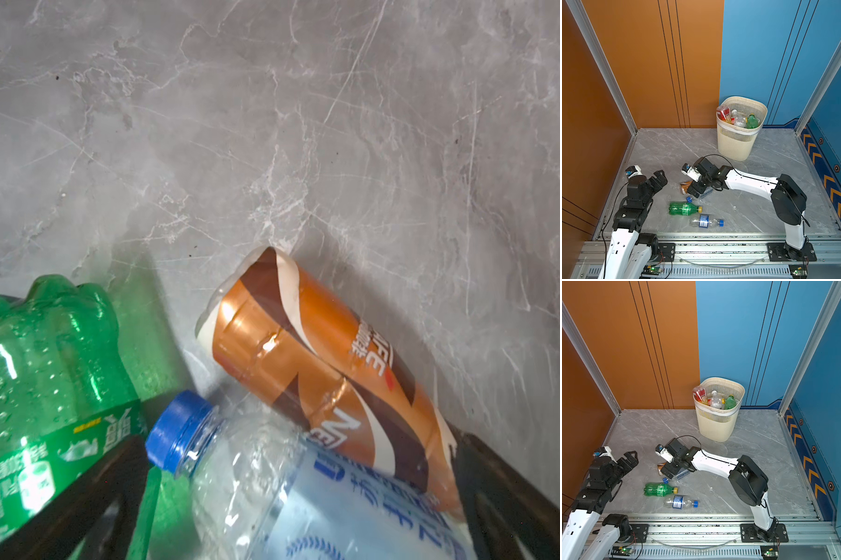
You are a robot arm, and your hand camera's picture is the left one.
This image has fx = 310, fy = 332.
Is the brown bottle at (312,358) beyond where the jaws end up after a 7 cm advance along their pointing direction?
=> Nope.
